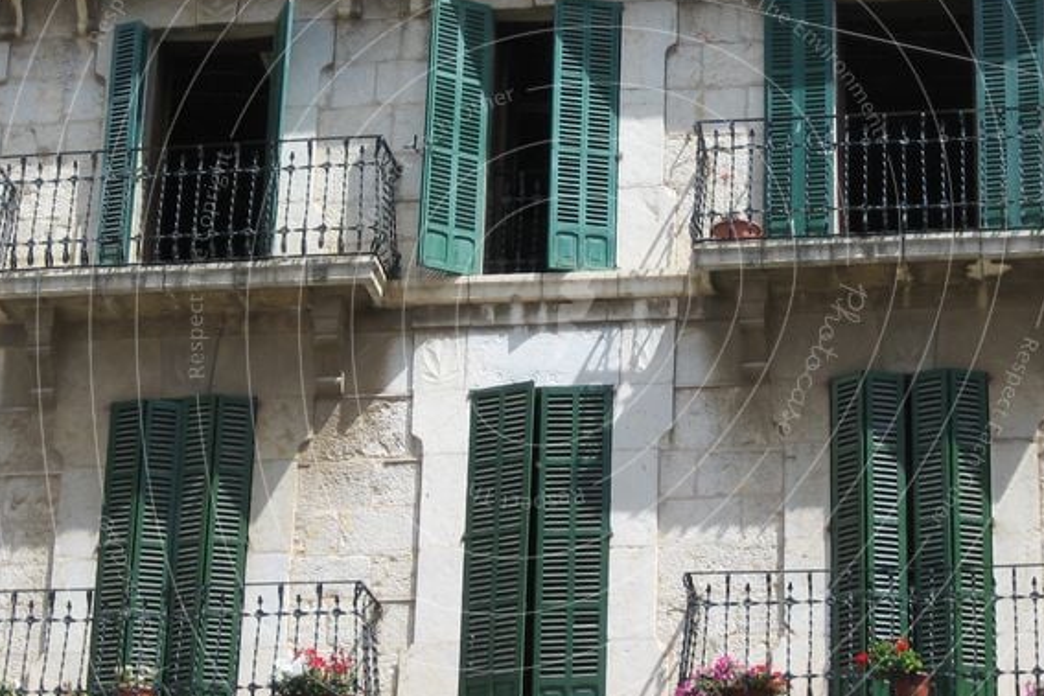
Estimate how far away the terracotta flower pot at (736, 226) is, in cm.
2240.6
